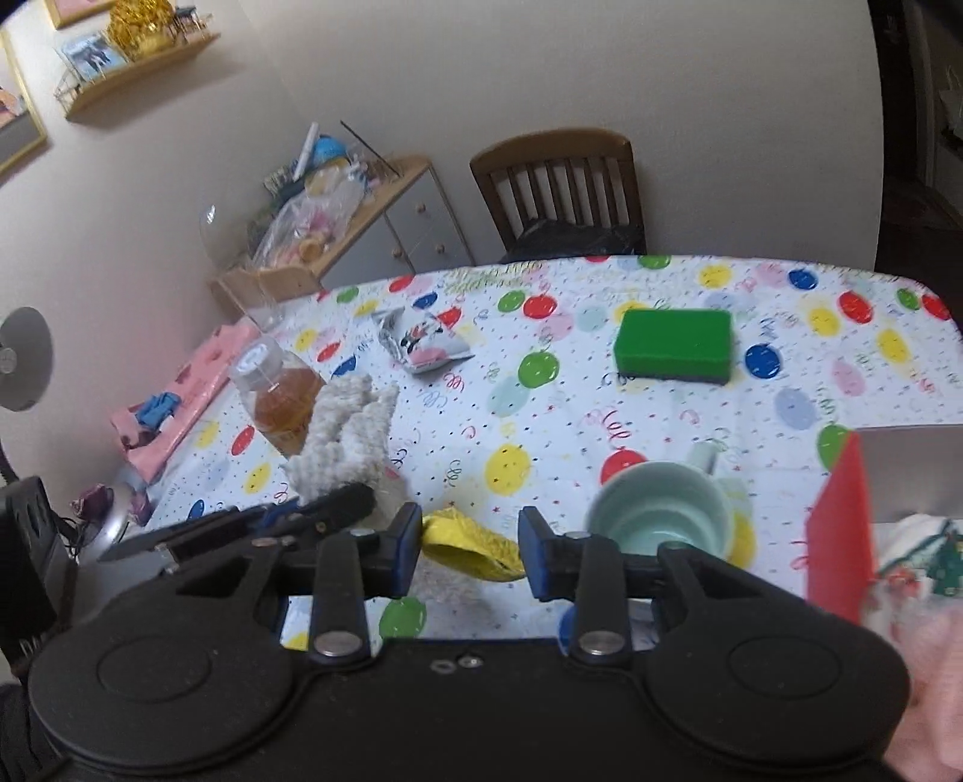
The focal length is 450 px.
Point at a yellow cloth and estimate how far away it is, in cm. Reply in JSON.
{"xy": [473, 542], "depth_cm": 14.4}
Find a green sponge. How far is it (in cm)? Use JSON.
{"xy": [675, 343], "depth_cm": 35.0}
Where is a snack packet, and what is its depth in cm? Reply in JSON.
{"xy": [422, 343], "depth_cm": 47.3}
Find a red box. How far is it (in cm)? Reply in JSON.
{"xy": [840, 530], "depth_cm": 16.9}
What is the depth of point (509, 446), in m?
0.381
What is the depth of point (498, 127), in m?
0.971
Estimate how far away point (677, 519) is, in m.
0.257
